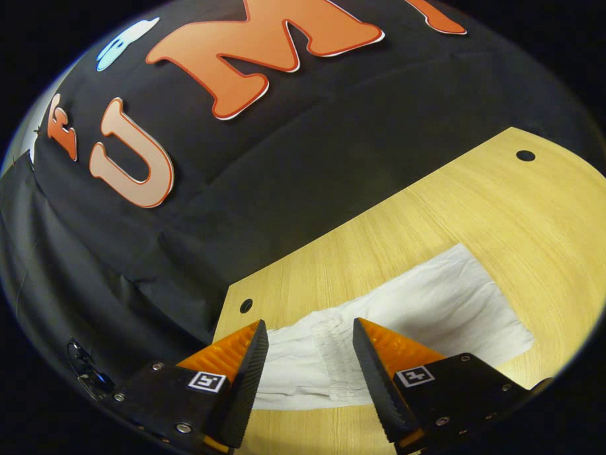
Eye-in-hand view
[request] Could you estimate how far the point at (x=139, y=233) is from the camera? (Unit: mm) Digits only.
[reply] 543
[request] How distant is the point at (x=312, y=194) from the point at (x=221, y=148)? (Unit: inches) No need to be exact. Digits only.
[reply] 9
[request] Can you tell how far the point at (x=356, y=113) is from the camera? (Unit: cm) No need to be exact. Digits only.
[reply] 32
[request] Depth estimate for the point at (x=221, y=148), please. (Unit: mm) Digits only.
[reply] 363
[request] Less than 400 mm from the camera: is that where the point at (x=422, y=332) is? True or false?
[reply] true
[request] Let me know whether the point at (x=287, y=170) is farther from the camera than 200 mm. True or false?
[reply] true
